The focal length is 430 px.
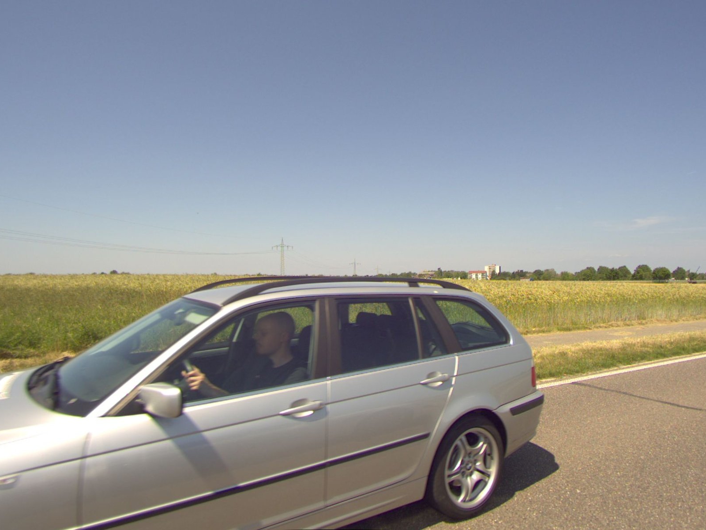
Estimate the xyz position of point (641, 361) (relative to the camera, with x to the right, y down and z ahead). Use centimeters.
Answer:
(503, 159, 761)

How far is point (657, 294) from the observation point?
22297mm

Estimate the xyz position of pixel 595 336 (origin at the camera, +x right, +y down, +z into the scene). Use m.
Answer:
(2.10, 0.59, 3.76)

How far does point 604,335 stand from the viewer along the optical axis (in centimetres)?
379

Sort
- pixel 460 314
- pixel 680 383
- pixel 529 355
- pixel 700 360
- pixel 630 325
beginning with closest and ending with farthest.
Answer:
1. pixel 529 355
2. pixel 460 314
3. pixel 680 383
4. pixel 700 360
5. pixel 630 325

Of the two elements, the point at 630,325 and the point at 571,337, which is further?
the point at 630,325

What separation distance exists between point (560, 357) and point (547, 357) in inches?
4.9

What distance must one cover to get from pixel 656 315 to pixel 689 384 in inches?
656

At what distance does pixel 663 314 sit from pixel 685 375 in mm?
16516

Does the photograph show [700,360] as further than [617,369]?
Yes

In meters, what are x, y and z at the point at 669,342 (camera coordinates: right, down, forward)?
(6.86, 1.60, 9.49)

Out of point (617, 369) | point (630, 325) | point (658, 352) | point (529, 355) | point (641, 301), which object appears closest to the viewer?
point (529, 355)

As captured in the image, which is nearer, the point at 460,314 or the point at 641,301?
the point at 460,314

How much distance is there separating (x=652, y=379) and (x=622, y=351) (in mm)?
3364

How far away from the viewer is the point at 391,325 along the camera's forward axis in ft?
14.2

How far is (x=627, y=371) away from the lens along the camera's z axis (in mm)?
3893

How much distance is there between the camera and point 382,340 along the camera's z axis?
427 centimetres

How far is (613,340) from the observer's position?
379 cm

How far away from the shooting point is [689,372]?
685cm

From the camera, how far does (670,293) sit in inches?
910

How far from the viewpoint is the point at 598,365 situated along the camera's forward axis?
3563 millimetres

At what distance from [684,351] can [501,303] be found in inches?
301

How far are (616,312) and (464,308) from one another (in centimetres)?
2018
